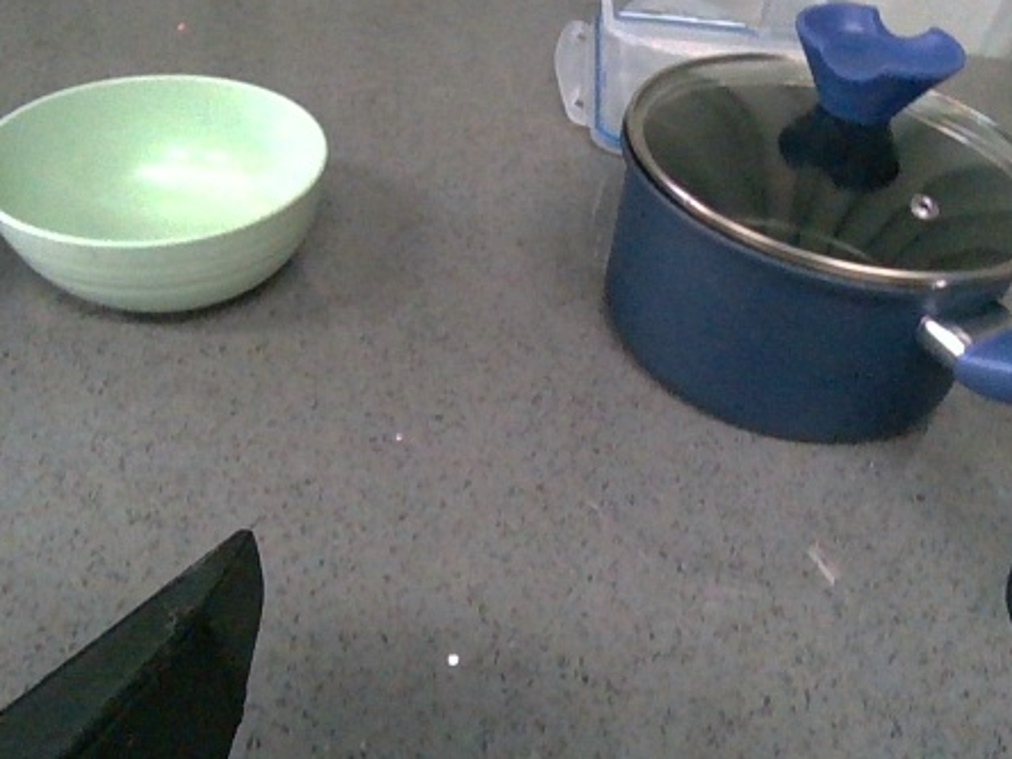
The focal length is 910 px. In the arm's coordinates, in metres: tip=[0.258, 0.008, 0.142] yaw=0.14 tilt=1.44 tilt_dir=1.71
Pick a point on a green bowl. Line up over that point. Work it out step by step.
Green bowl: pixel (147, 188)
Where the gripper would land: below the image
Error right in the image ≈ -0.183 m
Error up in the image ≈ 0.309 m
Image right, in the arm's axes = (cos(yaw), sin(yaw)) = (cos(0.14), sin(0.14)) = (0.990, 0.140)
Image up, in the arm's axes = (-sin(yaw), cos(yaw)) = (-0.140, 0.990)
Move = error right * image right + error up * image up = -0.183 * (0.990, 0.140) + 0.309 * (-0.140, 0.990) = (-0.224, 0.280) m
New position = tip + move = (0.258, 0.008) + (-0.224, 0.280) = (0.034, 0.288) m
Distance to move = sqrt((-0.224)^2 + 0.280^2) = 0.359 m
Lined up before the move (within 0.02 m)? 0.359 >= 0.02, so no
